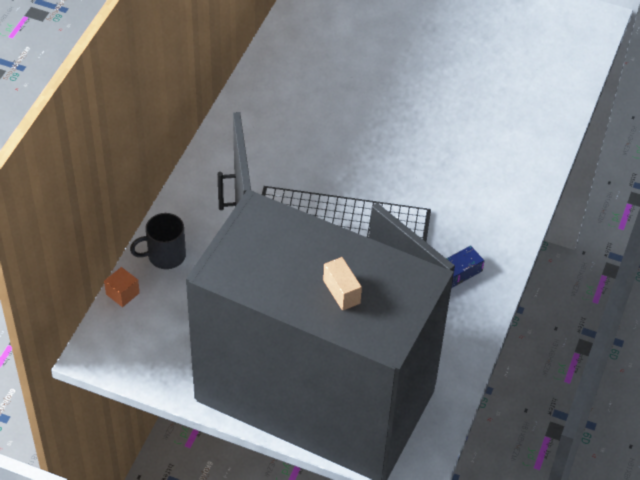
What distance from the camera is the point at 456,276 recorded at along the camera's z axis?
10.040 ft

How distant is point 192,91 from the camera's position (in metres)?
3.394

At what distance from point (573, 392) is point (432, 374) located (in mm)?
1299

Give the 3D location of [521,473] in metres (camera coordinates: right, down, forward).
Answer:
(0.515, 0.596, 3.883)

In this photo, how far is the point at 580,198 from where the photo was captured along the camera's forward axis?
163.94 inches

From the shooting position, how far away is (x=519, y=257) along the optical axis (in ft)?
10.298

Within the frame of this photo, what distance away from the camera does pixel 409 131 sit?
334.7cm

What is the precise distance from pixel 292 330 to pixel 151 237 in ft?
2.100

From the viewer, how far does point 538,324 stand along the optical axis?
417.1 cm

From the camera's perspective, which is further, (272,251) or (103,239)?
(103,239)

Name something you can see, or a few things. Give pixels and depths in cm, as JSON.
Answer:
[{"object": "box", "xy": [342, 283], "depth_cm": 254.7}]

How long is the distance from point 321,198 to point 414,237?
0.558 metres

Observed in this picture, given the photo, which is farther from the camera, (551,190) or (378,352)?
(551,190)

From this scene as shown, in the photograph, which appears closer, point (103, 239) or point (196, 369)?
point (196, 369)

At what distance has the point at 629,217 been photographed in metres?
4.415

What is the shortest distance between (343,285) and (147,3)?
78.1 centimetres

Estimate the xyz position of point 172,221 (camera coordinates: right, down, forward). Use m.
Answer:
(-0.300, -0.038, 3.088)

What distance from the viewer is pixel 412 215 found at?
317.8cm
